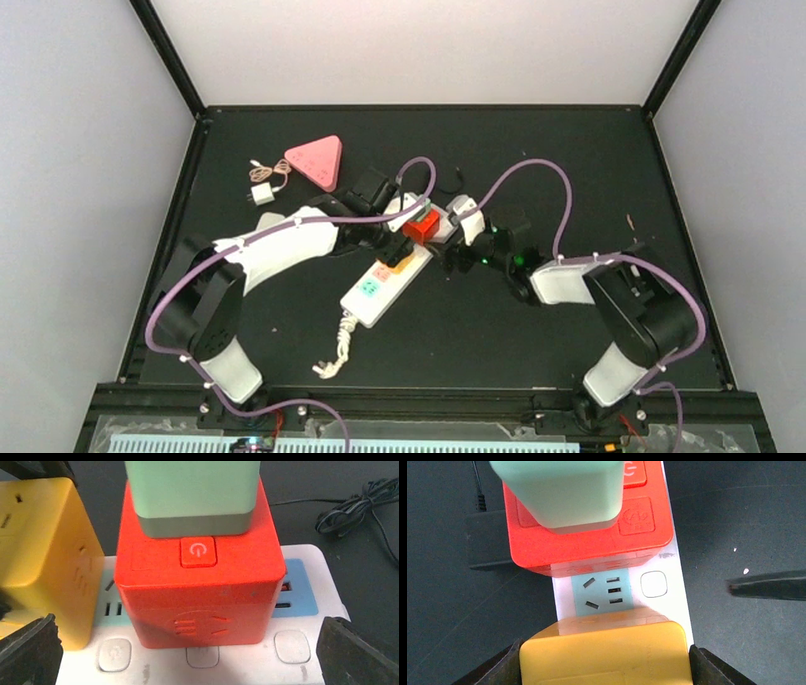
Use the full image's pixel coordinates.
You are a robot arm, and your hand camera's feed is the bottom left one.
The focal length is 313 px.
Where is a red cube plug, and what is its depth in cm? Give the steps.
Location: (198, 591)
Opposite edges: (116, 565), (284, 561)
Span in pixels = sqrt((284 - 116)^2 + (565 - 561)^2) = 168 px
Physical span: about 5.8 cm
Depth = focal length * physical span / span in pixels = 313 * 5.8 / 168 = 10.8 cm
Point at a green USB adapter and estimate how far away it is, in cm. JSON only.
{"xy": [190, 463], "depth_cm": 9.0}
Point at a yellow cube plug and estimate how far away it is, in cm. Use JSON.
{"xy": [16, 549], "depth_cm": 11.6}
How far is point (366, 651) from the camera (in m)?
0.072
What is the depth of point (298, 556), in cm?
17.5
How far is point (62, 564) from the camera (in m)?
0.127
